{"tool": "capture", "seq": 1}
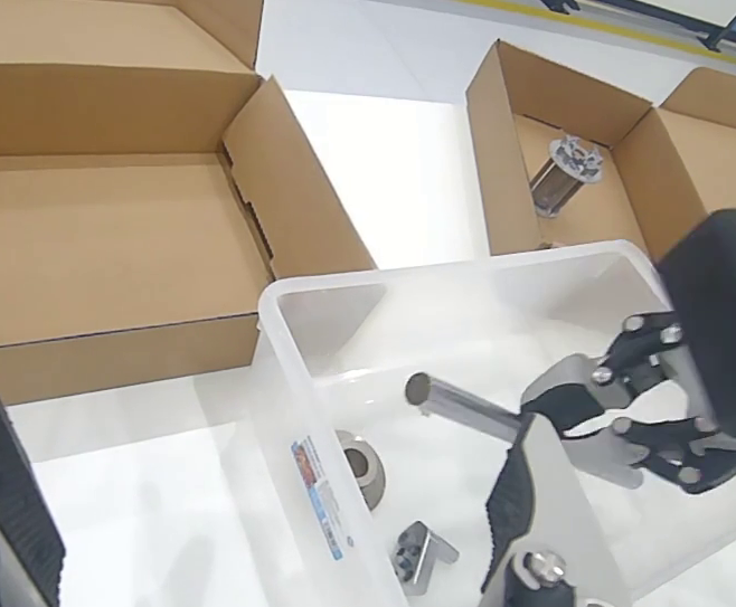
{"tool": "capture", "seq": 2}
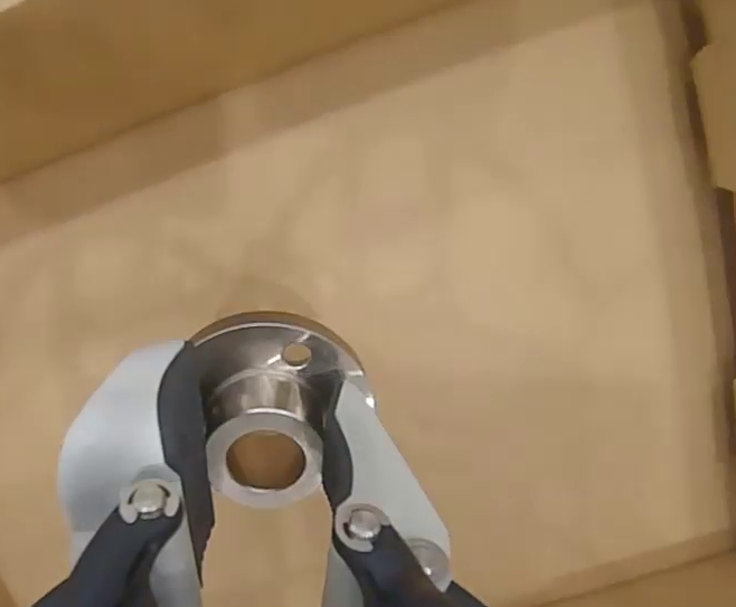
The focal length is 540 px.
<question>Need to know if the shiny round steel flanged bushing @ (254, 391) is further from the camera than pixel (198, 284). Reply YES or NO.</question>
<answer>NO</answer>
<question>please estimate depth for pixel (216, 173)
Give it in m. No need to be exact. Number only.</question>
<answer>0.16</answer>
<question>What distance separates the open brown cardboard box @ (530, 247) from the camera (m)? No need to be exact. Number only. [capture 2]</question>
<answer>0.18</answer>
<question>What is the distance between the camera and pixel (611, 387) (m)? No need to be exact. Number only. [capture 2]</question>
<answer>0.19</answer>
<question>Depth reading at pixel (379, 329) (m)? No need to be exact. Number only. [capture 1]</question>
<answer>0.35</answer>
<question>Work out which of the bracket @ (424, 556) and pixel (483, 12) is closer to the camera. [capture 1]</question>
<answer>bracket @ (424, 556)</answer>
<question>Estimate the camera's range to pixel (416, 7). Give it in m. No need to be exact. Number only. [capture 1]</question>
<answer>2.13</answer>
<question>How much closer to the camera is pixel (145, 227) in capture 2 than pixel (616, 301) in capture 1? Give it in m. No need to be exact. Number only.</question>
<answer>0.28</answer>
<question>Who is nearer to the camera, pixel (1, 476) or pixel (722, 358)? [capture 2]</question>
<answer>pixel (1, 476)</answer>
